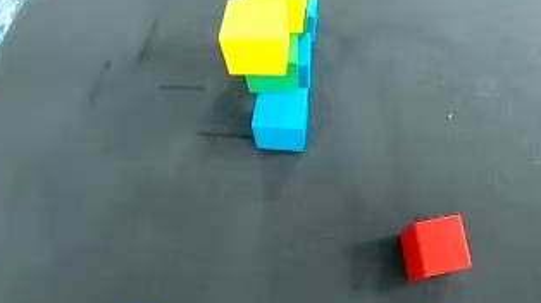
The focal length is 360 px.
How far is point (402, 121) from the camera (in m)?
0.24
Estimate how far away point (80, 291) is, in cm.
20.6
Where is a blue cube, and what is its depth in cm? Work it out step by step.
Location: (281, 116)
Edge pixels: (280, 93), (280, 150)
Size in pixels = 150 - 93 = 57 px
Real size: about 3.5 cm
Distance = focal length * real size / size in pixels = 360 * 3.5 / 57 = 22.1 cm
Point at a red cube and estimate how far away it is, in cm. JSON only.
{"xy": [435, 243], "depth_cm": 18.6}
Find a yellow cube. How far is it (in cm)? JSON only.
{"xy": [254, 38], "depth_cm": 15.7}
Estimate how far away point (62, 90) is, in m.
0.26
